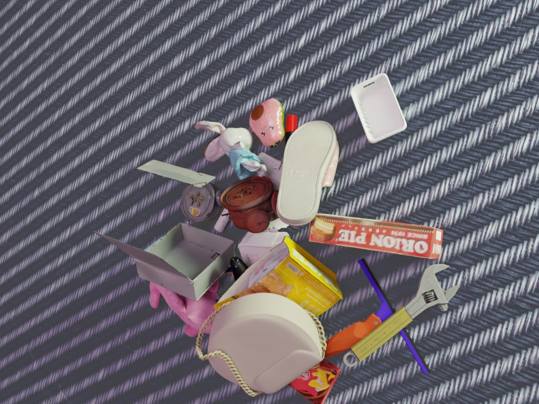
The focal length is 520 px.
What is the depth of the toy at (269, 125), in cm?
116.6
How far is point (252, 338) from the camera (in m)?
0.969
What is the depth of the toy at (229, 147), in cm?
116.4
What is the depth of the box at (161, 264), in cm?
107.4
